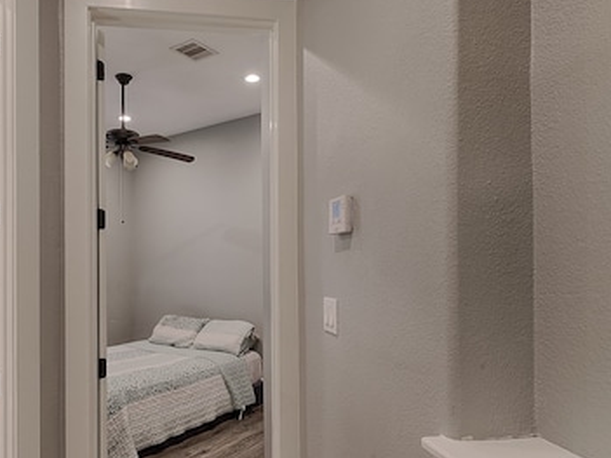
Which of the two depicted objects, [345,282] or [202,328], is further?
[202,328]

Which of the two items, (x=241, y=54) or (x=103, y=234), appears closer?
(x=103, y=234)

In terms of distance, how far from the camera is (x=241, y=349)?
4.48 meters

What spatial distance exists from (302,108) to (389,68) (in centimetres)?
74

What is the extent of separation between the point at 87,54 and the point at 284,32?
2.57 ft

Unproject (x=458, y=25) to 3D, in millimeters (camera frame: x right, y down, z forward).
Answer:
(271, -374, 977)

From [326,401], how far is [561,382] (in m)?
0.83

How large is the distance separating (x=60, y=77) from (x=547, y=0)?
1572 millimetres

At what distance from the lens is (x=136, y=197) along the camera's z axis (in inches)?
231

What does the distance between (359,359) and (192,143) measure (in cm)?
463

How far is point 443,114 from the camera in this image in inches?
39.3

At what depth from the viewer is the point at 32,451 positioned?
1510 millimetres

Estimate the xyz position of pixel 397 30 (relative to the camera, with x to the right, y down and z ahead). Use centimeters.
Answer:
(20, -45, 119)

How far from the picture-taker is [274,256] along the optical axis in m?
1.94

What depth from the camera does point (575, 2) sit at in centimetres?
93

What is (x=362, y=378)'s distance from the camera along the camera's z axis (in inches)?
51.5

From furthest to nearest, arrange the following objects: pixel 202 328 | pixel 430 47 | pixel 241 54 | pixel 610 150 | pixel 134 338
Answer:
1. pixel 134 338
2. pixel 202 328
3. pixel 241 54
4. pixel 430 47
5. pixel 610 150

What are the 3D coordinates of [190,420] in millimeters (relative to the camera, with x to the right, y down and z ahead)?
(-924, 1528, 3585)

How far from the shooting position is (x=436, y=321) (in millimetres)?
989

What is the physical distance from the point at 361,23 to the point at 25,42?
117cm

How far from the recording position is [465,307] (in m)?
0.94

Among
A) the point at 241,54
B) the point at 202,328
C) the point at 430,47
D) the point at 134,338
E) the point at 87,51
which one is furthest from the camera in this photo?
the point at 134,338

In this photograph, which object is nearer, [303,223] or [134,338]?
[303,223]
